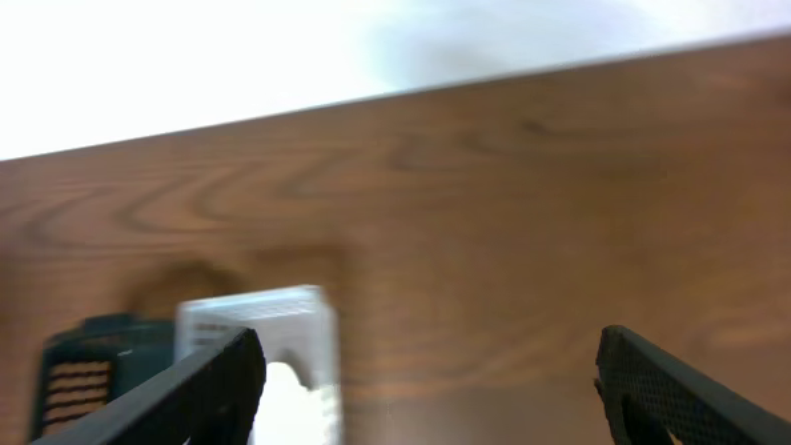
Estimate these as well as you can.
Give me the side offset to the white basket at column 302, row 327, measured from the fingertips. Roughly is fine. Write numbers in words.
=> Left: five inches
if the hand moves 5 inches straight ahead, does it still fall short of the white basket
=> Yes
